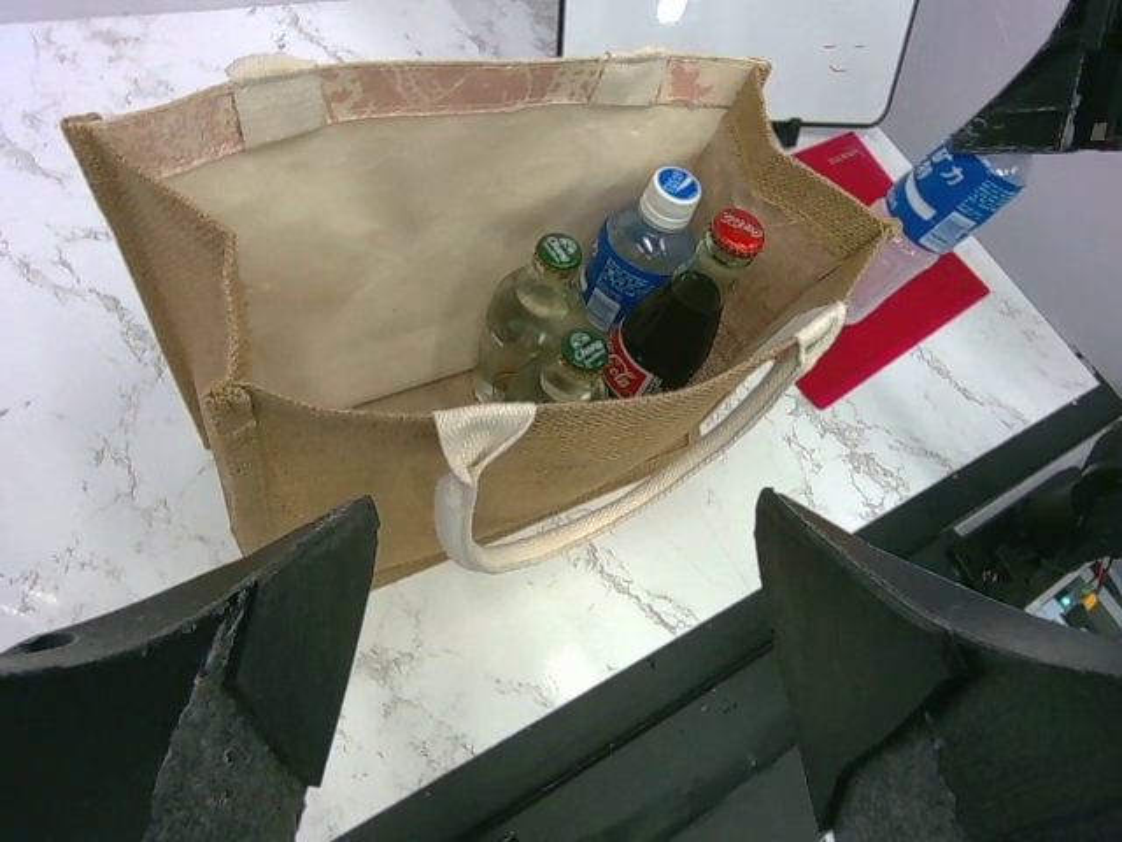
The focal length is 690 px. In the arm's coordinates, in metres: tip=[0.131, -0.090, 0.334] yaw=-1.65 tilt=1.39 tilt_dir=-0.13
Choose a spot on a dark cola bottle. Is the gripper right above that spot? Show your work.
Dark cola bottle: pixel (660, 342)
Where the gripper would land: (441, 702)
Error right in the image ≈ 0.094 m
Error up in the image ≈ 0.170 m
Image right, in the arm's axes = (cos(yaw), sin(yaw)) = (cos(-1.65), sin(-1.65)) = (-0.079, -0.997)
Image up, in the arm's axes = (-sin(yaw), cos(yaw)) = (0.997, -0.079)
Move = error right · image right + error up · image up = 0.094 · (-0.079, -0.997) + 0.170 · (0.997, -0.079) = (0.162, -0.107) m
Target = tip + move = (0.131, -0.090) + (0.162, -0.107) = (0.293, -0.197) m
Length of the move = √(0.162² + (-0.107)²) = 0.194 m
Lined up (within 0.02 m)? 0.194 ≥ 0.02, so no
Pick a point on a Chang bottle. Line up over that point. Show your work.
Chang bottle: pixel (532, 302)
Where the gripper would land: (441, 702)
Error right in the image ≈ 0.026 m
Error up in the image ≈ 0.208 m
Image right, in the arm's axes = (cos(yaw), sin(yaw)) = (cos(-1.65), sin(-1.65)) = (-0.079, -0.997)
Image up, in the arm's axes = (-sin(yaw), cos(yaw)) = (0.997, -0.079)
Move = error right · image right + error up · image up = 0.026 · (-0.079, -0.997) + 0.208 · (0.997, -0.079) = (0.205, -0.042) m
Target = tip + move = (0.131, -0.090) + (0.205, -0.042) = (0.336, -0.132) m
Length of the move = √(0.205² + (-0.042)²) = 0.209 m
Lined up before the move (within 0.02 m)? 0.209 ≥ 0.02, so no
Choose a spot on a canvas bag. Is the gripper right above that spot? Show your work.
Canvas bag: pixel (321, 220)
Where the gripper would land: (441, 702)
Error right in the image ≈ -0.093 m
Error up in the image ≈ 0.208 m
Image right, in the arm's axes = (cos(yaw), sin(yaw)) = (cos(-1.65), sin(-1.65)) = (-0.079, -0.997)
Image up, in the arm's axes = (-sin(yaw), cos(yaw)) = (0.997, -0.079)
Move = error right · image right + error up · image up = -0.093 · (-0.079, -0.997) + 0.208 · (0.997, -0.079) = (0.215, 0.076) m
Target = tip + move = (0.131, -0.090) + (0.215, 0.076) = (0.346, -0.014) m
Length of the move = √(0.215² + 0.076²) = 0.228 m
Lined up (within 0.02 m)? 0.228 ≥ 0.02, so no
